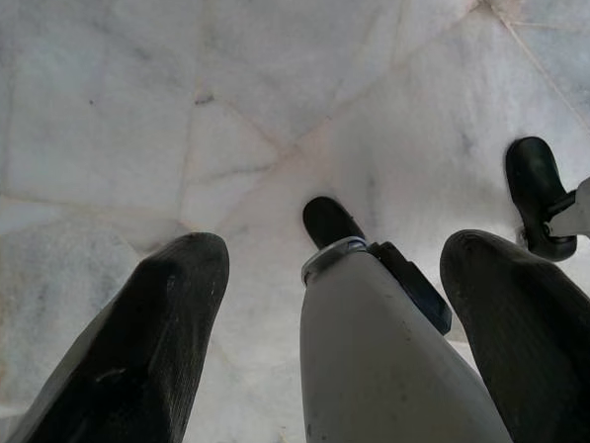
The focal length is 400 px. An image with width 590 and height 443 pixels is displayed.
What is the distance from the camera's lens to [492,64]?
60.2 centimetres

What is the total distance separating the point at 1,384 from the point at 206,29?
2.262ft

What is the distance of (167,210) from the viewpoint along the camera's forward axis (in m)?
0.653

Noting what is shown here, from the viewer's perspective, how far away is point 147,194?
0.653 metres

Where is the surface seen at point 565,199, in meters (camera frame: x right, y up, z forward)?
(0.373, 0.031, 0.541)

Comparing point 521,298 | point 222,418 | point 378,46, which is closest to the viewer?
point 521,298

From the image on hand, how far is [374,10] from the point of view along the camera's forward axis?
60.6 centimetres

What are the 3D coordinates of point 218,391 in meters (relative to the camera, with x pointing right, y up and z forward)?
(-0.128, -0.286, 0.681)

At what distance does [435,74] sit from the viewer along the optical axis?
23.92 inches

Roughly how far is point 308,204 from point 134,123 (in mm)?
307

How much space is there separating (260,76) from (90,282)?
0.437 meters

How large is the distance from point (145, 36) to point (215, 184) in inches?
10.14

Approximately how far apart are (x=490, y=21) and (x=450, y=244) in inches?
25.17

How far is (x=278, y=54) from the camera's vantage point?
620mm

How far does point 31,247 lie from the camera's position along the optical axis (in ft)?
2.225

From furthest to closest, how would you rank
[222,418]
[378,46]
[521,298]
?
[222,418], [378,46], [521,298]

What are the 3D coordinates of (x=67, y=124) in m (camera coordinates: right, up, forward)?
(-0.368, 0.158, 0.655)

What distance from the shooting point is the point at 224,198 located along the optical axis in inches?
25.38

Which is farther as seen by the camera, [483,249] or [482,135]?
[482,135]

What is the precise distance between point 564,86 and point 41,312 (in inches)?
36.20

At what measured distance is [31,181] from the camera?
0.669m

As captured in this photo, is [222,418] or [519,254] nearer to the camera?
[519,254]

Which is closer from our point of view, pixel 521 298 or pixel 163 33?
pixel 521 298
